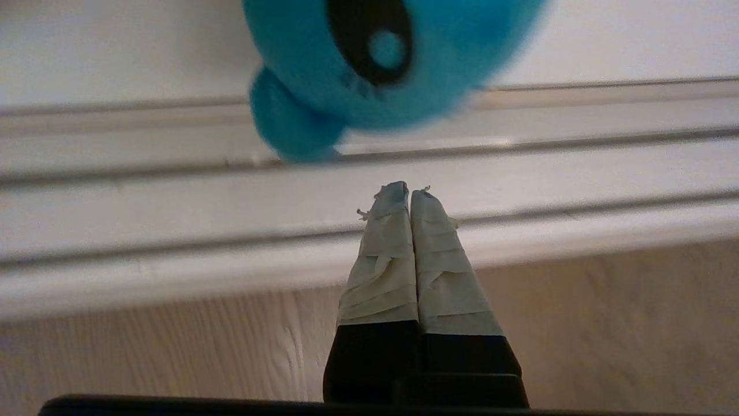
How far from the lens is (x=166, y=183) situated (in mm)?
188

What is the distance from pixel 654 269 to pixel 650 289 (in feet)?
0.072

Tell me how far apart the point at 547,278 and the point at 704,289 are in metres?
0.186

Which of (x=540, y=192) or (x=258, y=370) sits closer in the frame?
(x=540, y=192)

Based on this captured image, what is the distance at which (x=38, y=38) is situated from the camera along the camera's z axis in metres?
0.156

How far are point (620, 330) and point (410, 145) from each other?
1.048 ft

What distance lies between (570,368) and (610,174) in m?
0.228

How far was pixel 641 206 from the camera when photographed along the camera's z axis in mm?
249

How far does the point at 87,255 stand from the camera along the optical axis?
19.2cm

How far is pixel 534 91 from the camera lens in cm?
20.6

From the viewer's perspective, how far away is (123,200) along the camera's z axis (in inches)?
7.36

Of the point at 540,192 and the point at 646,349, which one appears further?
the point at 646,349

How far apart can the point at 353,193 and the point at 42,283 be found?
0.551 feet

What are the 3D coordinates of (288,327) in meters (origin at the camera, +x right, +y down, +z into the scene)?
(-0.066, 0.092, 0.299)

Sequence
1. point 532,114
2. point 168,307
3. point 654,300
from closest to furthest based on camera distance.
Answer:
point 532,114 < point 168,307 < point 654,300

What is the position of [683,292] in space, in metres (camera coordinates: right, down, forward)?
(0.314, 0.080, 0.373)

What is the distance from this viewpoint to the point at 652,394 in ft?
1.328

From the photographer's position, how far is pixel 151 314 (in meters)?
0.274

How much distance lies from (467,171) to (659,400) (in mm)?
397

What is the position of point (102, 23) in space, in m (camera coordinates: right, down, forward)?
(-0.114, -0.081, 0.158)

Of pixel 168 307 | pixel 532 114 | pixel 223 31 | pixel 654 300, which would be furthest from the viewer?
pixel 654 300

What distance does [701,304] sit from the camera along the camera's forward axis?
0.382 meters

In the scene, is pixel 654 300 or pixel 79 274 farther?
pixel 654 300
